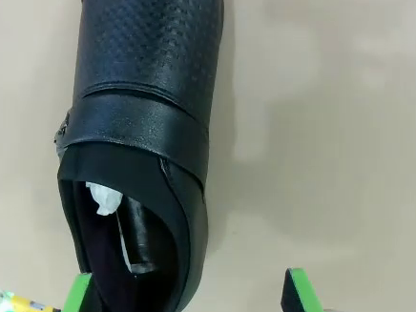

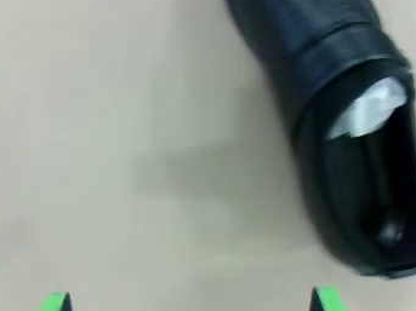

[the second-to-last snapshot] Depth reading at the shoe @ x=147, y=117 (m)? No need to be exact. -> About 0.14 m
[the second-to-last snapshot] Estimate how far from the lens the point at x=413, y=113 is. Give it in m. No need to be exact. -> About 0.19 m
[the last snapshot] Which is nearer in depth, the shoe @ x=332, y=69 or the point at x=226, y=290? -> The shoe @ x=332, y=69
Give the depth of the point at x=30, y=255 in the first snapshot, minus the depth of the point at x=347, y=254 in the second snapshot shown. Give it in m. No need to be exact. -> 0.06 m
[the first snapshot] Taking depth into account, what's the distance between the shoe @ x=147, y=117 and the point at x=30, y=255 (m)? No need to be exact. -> About 0.24 m
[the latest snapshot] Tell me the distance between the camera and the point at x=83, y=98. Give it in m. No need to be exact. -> About 0.28 m
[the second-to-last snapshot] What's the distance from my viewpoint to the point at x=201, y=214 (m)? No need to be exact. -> About 0.17 m
